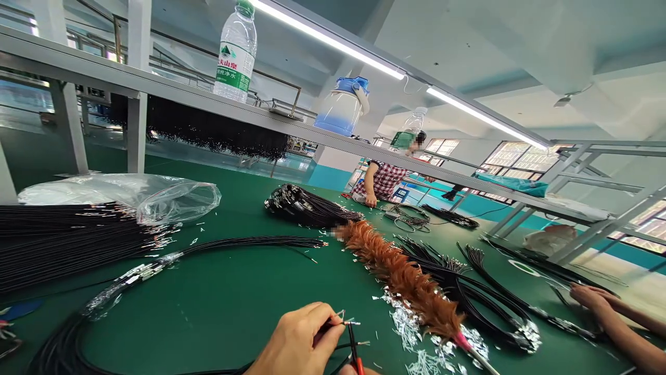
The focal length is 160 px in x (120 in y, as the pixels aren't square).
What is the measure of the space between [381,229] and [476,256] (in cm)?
52.5

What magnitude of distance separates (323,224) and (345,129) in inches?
19.31

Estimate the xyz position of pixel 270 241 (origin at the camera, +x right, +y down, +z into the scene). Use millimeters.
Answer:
(-171, 211, 478)

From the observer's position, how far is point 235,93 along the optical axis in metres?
0.361

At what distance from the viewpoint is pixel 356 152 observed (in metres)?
0.435

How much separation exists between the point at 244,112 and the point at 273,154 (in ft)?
5.459

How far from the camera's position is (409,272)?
46.9 centimetres

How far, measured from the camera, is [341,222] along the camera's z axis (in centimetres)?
71.0

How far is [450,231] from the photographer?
1.227 metres

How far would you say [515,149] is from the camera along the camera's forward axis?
307.53 inches

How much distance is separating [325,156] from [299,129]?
171.4 centimetres

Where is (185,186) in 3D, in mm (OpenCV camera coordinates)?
(-446, -4, 507)

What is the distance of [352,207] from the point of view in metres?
1.053

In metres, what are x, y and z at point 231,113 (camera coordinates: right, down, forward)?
(-0.202, -0.201, 0.338)

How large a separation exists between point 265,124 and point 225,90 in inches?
4.92

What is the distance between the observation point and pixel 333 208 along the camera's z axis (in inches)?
33.24

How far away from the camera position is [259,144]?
173.1 cm

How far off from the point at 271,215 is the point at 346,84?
2.024 ft
